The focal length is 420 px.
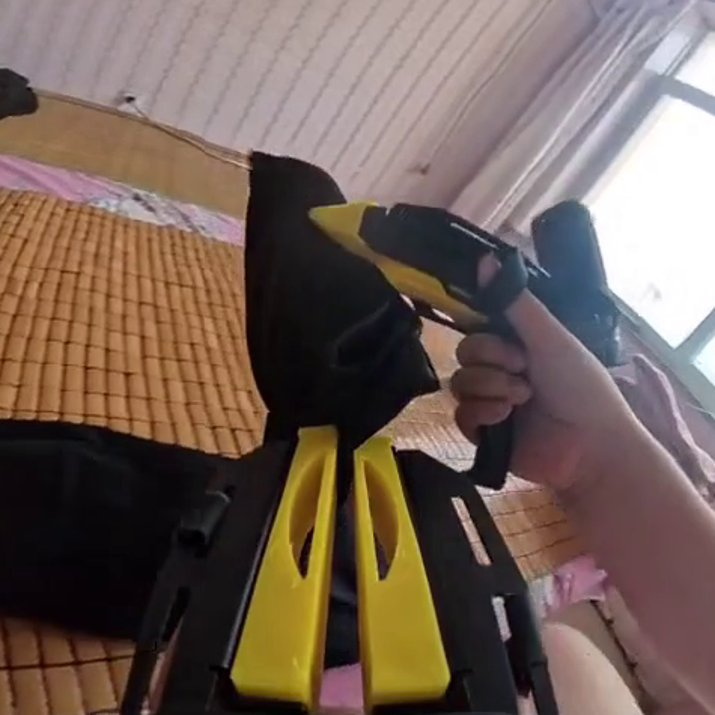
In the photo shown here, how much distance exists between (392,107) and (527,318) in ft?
6.273

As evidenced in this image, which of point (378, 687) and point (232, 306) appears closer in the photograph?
point (378, 687)

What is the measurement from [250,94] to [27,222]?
1.311 meters

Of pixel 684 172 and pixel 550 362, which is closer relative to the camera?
pixel 550 362

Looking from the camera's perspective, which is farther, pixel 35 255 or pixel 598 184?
pixel 598 184

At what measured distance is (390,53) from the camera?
157.8 centimetres

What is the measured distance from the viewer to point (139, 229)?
2.439 ft

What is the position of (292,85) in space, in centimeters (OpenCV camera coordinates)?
(-26.2, -114.4, 158.5)

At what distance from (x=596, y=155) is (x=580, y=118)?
0.211 metres

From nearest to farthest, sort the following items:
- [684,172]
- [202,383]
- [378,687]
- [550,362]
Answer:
[378,687]
[550,362]
[202,383]
[684,172]

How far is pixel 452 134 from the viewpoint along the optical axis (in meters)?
1.897

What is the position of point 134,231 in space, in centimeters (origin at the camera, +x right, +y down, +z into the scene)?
(-41.6, -25.1, 72.9)

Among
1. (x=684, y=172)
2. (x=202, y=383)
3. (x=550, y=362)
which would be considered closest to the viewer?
(x=550, y=362)

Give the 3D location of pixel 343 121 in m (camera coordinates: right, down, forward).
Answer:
(-0.058, -1.049, 1.746)

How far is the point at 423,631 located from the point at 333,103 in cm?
198.7

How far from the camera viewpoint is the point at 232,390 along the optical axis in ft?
1.781

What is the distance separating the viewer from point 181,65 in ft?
4.589

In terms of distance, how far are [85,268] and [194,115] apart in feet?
4.379

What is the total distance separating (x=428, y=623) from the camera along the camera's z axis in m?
0.064

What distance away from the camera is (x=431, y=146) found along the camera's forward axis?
6.298 feet

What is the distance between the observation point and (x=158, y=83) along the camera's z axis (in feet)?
4.643

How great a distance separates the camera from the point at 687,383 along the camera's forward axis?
64.14 inches

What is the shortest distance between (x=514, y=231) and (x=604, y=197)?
0.509 metres
